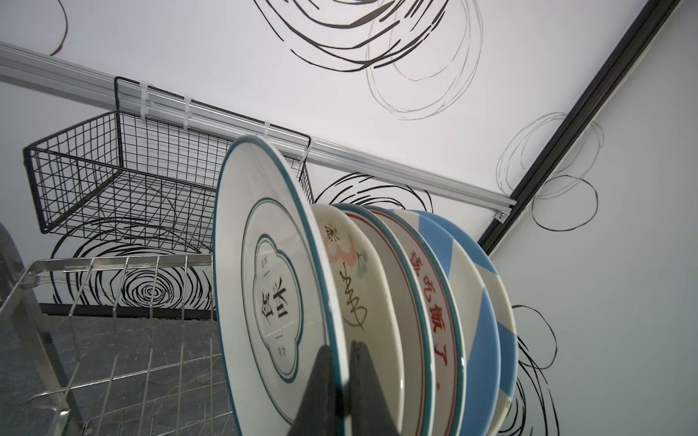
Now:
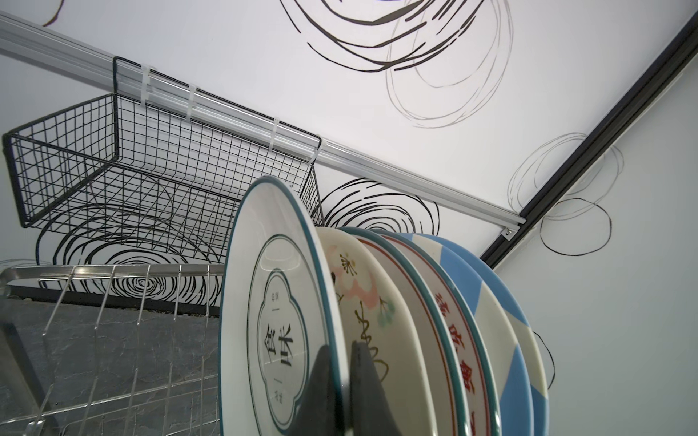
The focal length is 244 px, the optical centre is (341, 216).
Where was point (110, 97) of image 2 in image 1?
[113, 114]
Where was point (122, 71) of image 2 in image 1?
[123, 90]
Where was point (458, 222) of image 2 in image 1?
[452, 209]
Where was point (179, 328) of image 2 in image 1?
[189, 332]
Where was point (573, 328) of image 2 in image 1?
[570, 301]
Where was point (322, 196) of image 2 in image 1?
[316, 194]
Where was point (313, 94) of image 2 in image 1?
[300, 97]
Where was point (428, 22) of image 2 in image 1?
[401, 20]
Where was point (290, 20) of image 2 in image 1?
[272, 30]
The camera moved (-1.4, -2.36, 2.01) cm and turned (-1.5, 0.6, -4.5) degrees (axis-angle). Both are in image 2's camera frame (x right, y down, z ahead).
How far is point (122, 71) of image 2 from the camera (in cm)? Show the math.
Same point in image 1: (123, 90)
Lens distortion: small, but non-square pixels can throw off triangulation
Depth by eye ≈ 28.7 cm
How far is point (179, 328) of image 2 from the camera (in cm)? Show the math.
Same point in image 1: (189, 332)
Lens distortion: small, but non-square pixels can throw off triangulation
Depth by eye ≈ 49.0 cm
